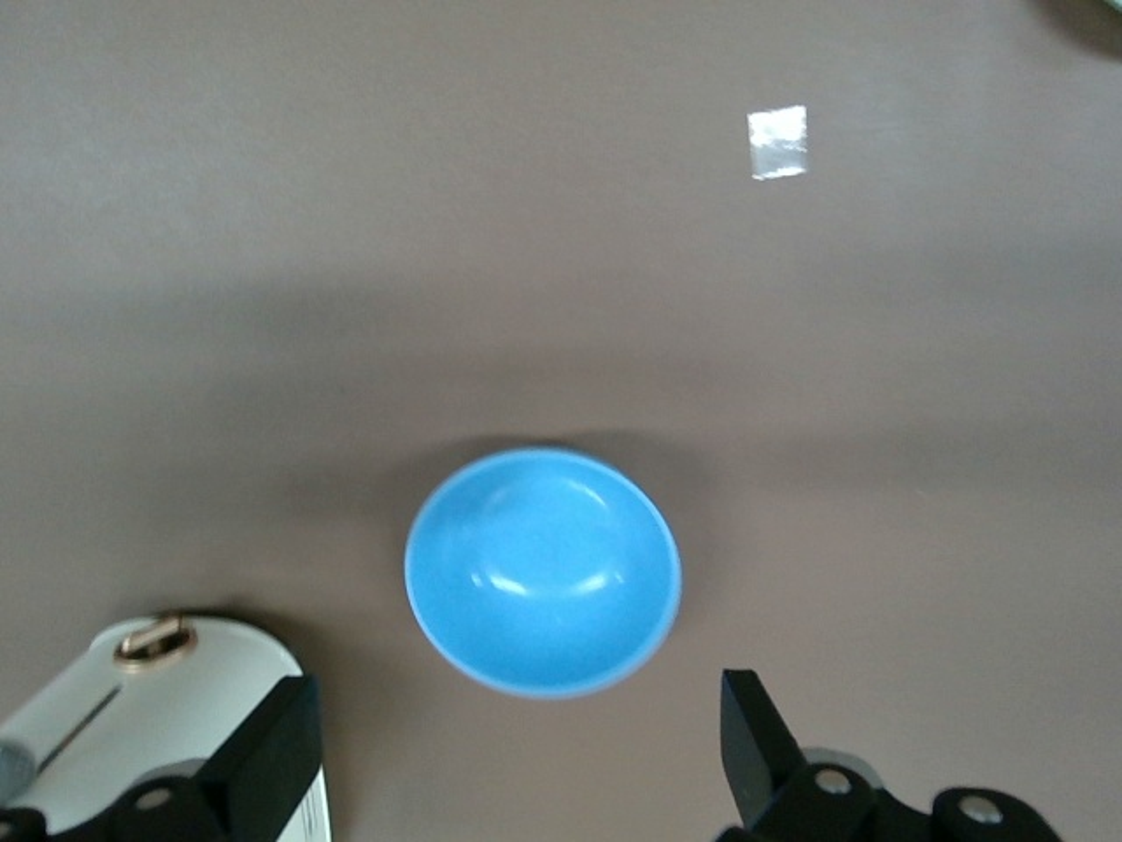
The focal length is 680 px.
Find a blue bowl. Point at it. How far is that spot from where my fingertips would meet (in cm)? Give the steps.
Where the fingertips would meet: pixel (523, 685), depth ≈ 16.4 cm
Blue bowl: pixel (544, 570), depth ≈ 38.9 cm
Forward = object depth − fingertip depth = 38.9 − 16.4 = 22.5 cm
Right of the fingertips ≈ -0.2 cm
Down from the fingertips ≈ 1.9 cm
Straight-line distance = √(forward² + right² + down²) = √(22.5² + (-0.2)² + 1.9²) = 22.6 cm
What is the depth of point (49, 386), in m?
0.370
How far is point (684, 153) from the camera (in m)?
0.322
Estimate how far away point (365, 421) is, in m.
0.370
